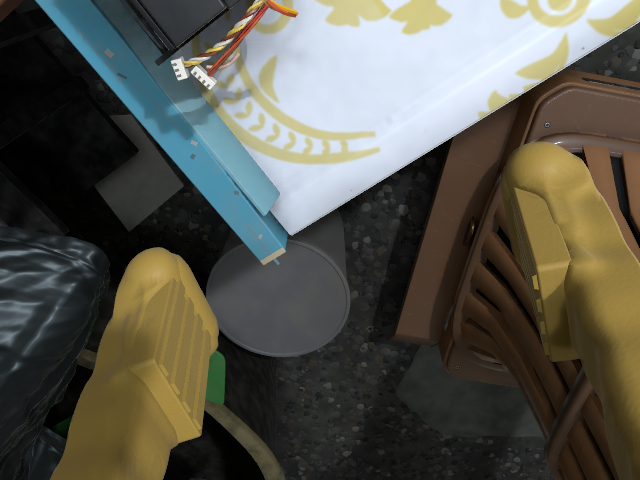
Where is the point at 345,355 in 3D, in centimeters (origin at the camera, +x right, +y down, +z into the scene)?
(5.6, 25.2, 126.1)

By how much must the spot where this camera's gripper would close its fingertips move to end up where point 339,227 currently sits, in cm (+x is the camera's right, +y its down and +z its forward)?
(2.8, -2.6, 89.3)

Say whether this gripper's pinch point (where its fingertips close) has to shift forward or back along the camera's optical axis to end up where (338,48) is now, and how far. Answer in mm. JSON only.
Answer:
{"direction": "forward", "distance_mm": 134}

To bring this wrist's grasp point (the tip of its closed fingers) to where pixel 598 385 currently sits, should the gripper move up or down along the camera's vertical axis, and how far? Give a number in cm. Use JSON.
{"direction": "down", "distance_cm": 1.9}

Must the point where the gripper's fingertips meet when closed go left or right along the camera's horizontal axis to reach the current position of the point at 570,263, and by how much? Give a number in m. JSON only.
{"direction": "right", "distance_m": 0.033}

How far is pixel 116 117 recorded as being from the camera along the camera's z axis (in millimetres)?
1007

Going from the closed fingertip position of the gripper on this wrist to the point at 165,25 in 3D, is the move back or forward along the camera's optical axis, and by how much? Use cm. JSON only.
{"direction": "forward", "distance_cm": 6.7}

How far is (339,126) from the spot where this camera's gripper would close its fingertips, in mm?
163

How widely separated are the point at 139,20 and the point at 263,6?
0.158 ft

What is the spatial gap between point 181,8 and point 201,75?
25mm

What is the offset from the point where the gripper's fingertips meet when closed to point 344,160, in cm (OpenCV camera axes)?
(0.6, -4.4, 15.7)

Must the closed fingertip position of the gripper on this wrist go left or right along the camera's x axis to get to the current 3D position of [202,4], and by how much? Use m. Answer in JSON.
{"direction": "left", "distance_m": 0.047}

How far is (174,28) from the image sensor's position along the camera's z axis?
0.666ft

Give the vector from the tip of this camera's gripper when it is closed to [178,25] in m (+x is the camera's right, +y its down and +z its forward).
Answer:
(-0.056, -0.079, 0.067)

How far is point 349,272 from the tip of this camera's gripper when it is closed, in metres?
1.02

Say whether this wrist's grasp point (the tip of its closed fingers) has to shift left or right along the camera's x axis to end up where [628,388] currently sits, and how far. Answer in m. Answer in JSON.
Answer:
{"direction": "right", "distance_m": 0.031}

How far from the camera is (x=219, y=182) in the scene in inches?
11.21

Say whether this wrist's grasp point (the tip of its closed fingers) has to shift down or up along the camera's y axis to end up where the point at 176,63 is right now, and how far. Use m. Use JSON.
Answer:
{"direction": "up", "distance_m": 0.069}

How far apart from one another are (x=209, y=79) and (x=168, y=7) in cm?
2.9

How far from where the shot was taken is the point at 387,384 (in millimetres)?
1298
